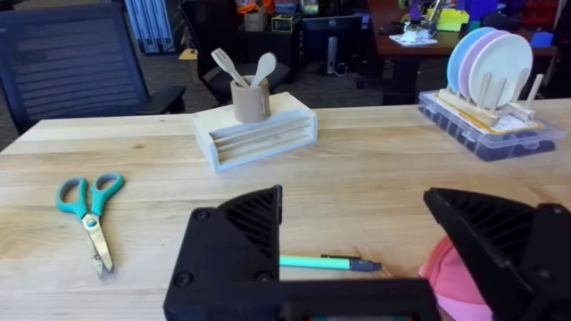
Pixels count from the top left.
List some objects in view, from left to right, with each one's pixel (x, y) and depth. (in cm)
- black office chair: [80, 61], 116.0 cm
- teal scissors: [90, 220], 40.8 cm
- black office chair: [212, 25], 202.6 cm
- white wooden box: [226, 142], 49.0 cm
- brown cup: [251, 104], 49.9 cm
- teal pen: [325, 261], 34.5 cm
- black computer monitor: [331, 40], 299.6 cm
- plate: [453, 66], 53.9 cm
- plate: [464, 71], 52.0 cm
- clear plastic organizer box: [488, 146], 47.9 cm
- wooden dish rack: [489, 116], 50.7 cm
- plate: [505, 56], 50.6 cm

